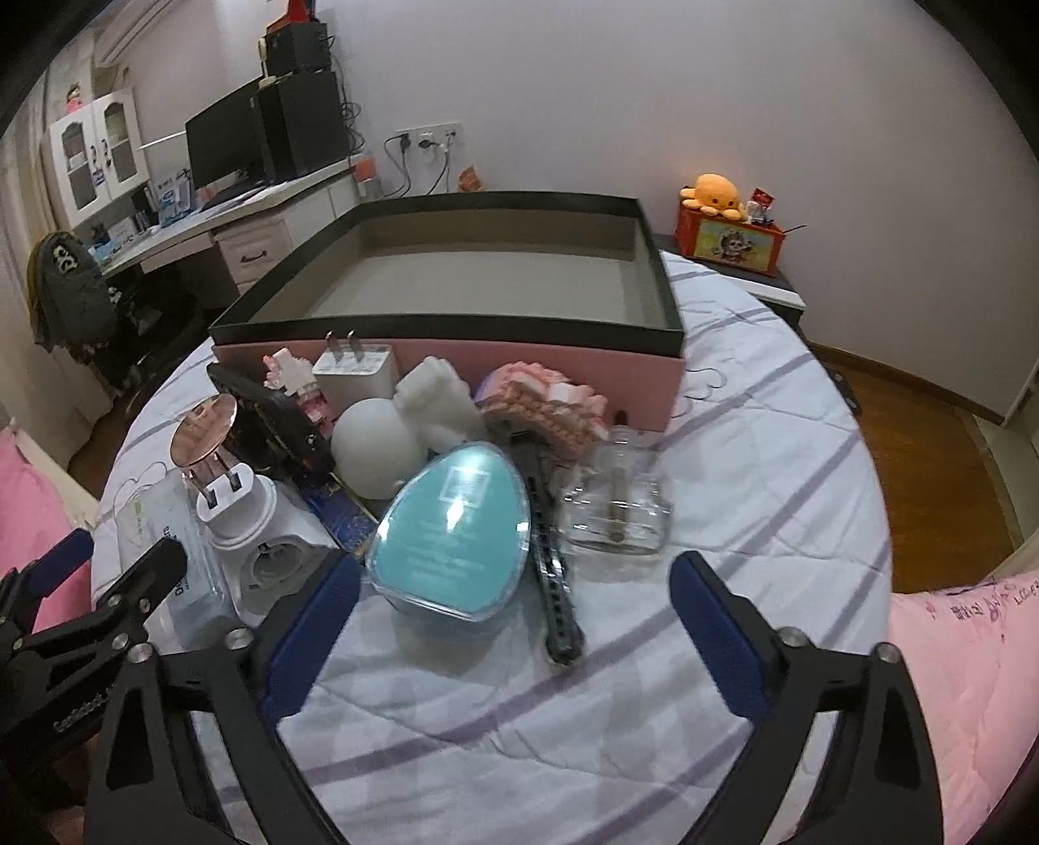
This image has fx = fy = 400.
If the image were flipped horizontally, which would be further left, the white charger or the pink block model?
The pink block model.
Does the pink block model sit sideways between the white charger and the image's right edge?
Yes.
